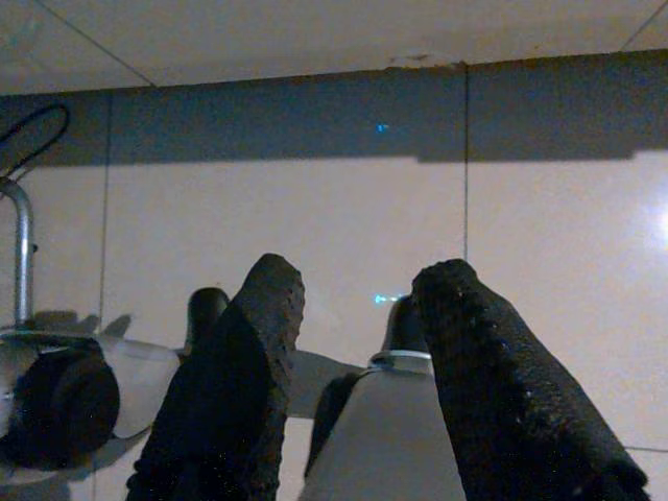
- what is distance of the surface at (391, 53) to the camera
Answer in a sentence.
- Measured from the camera, the surface at (391, 53) is 20.5 inches away.
- What's the depth to the surface at (513, 368)? Answer in a sentence.
- The distance between the lens and the surface at (513, 368) is 2.5 inches.
- Judging from the image, how far is the surface at (353, 102) from the surface at (513, 368)? Answer in a sentence.
- A straight line from the surface at (353, 102) to the surface at (513, 368) would be 23.8 inches long.
